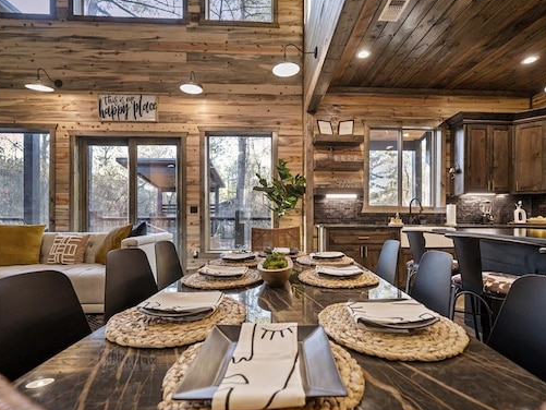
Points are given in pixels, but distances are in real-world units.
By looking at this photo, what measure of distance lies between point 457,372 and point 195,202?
4373 millimetres

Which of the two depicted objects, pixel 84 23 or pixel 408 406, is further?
pixel 84 23

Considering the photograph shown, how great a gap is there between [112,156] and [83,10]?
6.92 ft

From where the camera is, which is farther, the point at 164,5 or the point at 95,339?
the point at 164,5

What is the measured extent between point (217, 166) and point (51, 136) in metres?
2.39

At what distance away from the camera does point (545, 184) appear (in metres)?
3.94

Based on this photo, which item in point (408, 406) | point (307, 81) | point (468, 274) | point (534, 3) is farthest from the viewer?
point (307, 81)

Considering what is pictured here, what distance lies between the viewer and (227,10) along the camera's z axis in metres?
4.62

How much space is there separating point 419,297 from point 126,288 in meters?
1.37

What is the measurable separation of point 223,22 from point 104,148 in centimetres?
260

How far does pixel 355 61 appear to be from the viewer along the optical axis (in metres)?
3.80

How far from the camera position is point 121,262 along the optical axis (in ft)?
4.65

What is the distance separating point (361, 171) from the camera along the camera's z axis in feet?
14.9

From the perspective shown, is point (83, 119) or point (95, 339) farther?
point (83, 119)

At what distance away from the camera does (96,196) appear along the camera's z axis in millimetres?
4795

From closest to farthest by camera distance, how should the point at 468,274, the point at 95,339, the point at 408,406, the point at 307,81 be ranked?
the point at 408,406, the point at 95,339, the point at 468,274, the point at 307,81

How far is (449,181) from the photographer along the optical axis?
14.4 ft

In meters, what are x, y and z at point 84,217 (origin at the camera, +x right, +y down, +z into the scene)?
(-2.83, 0.20, 4.73)

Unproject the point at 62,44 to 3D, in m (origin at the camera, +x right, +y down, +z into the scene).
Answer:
(-2.99, -2.29, 4.59)

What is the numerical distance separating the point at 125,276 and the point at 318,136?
3424 mm

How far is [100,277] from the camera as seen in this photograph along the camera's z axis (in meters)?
3.00

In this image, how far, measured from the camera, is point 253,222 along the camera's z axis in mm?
4774

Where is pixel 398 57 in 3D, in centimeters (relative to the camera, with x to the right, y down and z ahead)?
(153, -179, 367)
